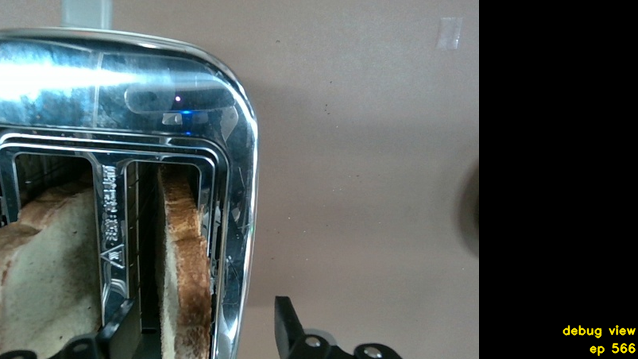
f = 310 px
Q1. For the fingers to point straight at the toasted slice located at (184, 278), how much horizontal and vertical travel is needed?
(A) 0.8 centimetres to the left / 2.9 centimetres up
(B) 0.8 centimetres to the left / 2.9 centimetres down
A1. (A)

